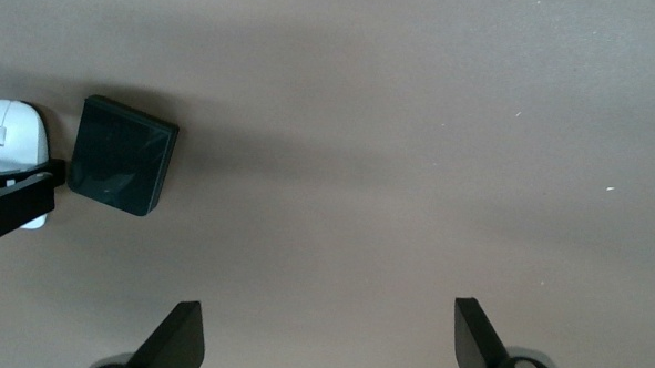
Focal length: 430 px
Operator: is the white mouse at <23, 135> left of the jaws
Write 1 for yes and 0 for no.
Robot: 1
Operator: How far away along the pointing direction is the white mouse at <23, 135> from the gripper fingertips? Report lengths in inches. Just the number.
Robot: 7.5
